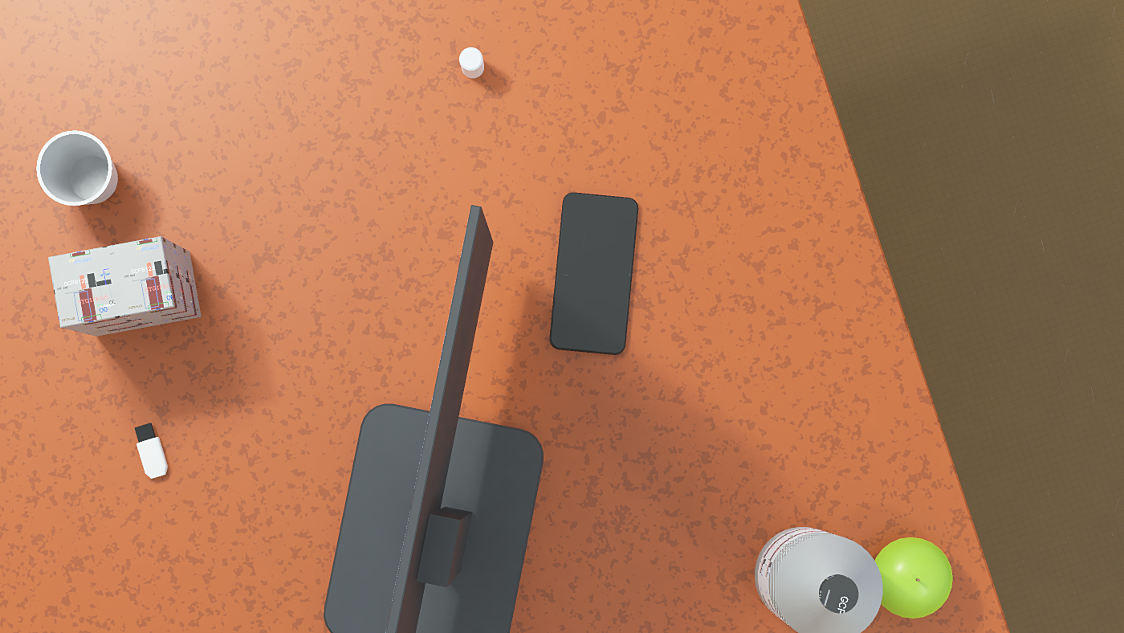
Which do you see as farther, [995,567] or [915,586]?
[995,567]

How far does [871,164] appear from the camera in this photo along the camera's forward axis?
3225 millimetres

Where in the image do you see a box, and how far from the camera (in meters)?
[124, 287], 2.160 meters

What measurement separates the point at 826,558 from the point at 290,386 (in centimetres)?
55.3

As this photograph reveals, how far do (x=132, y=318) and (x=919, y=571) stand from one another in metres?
0.727

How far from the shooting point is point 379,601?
2.303 meters

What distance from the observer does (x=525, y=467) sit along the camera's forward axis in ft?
7.575

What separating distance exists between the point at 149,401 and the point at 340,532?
21.4 cm

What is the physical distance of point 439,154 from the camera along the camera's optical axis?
2334mm

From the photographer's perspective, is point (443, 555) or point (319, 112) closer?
point (443, 555)

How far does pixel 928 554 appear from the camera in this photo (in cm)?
225.5

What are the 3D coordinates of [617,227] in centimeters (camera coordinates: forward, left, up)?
(232.2, -5.1, 8.1)

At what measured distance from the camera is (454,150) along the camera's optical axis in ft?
7.659

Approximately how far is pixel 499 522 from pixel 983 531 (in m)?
1.073

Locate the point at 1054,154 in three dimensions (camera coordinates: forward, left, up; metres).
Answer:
(3.225, -0.627, 0.206)

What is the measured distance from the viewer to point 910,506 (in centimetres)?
231.7

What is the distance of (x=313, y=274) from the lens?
91.67 inches

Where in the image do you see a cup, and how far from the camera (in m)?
(76, 169), 2.330 m

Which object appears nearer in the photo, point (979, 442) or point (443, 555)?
point (443, 555)
